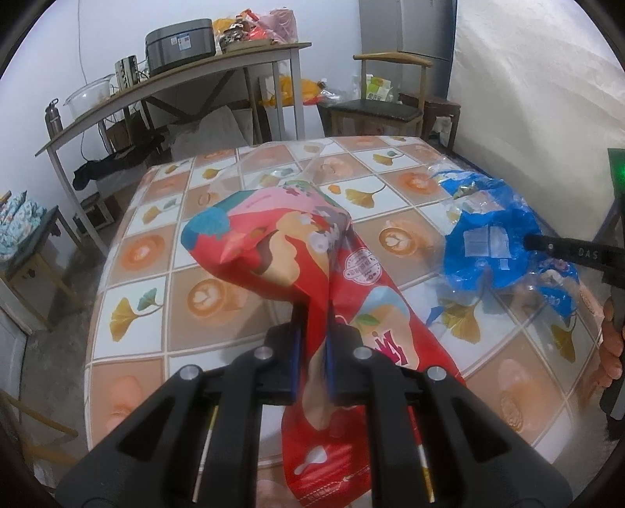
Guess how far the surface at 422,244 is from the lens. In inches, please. 9.4 in.
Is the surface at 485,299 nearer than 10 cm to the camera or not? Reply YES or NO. NO.
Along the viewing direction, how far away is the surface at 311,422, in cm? 8.8 cm.
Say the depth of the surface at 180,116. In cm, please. 134.1 cm.
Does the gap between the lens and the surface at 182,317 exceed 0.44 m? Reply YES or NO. NO.
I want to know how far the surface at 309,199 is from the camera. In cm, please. 13.7 cm.
